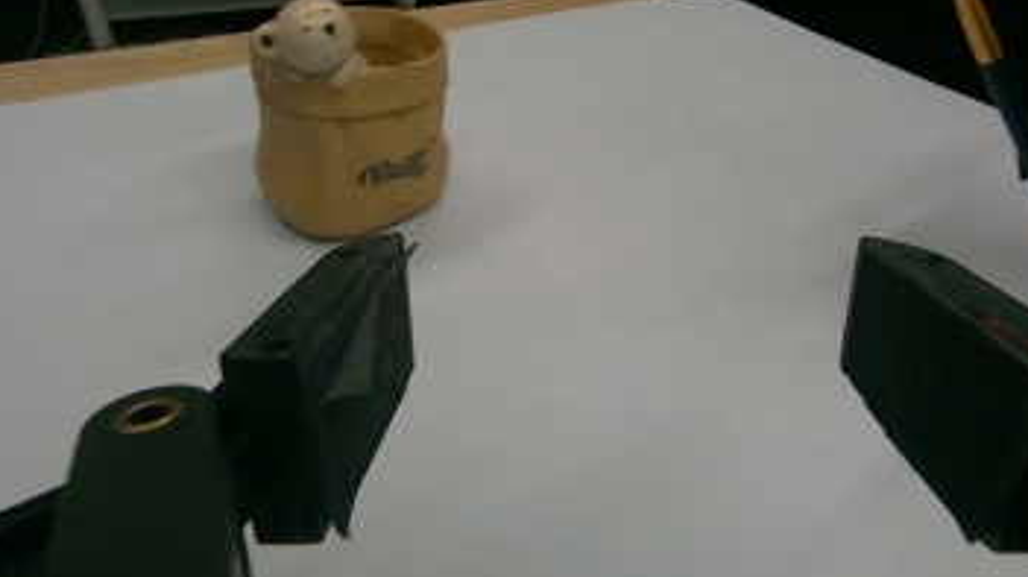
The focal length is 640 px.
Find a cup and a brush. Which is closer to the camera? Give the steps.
Cup: at (355, 136), depth ≈ 25.2 cm
Brush: at (1008, 86), depth ≈ 22.7 cm
Depths: 22.7 < 25.2
Closer: brush
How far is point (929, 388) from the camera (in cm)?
8.1
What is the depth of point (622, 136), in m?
0.394
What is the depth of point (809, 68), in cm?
53.2
